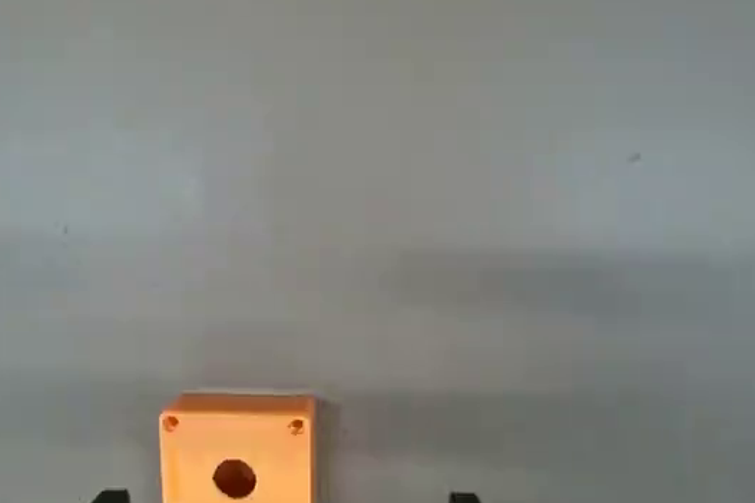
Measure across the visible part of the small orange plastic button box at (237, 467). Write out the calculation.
Real size: about 7.6 cm
Endpoints: (163, 466), (313, 470)
Size in the image = sqrt((313 - 163)^2 + (470 - 466)^2) = 150 px
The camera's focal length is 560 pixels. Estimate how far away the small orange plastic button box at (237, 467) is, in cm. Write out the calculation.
Distance from the camera = focal length * real size / size in the image = 560 * 7.6 / 150 = 28.4 cm
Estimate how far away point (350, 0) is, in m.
0.27
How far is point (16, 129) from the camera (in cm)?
28.7
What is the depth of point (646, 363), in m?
0.29
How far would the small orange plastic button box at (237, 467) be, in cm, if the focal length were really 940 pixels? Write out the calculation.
Distance from the camera = focal length * real size / size in the image = 940 * 7.6 / 150 = 47.6 cm
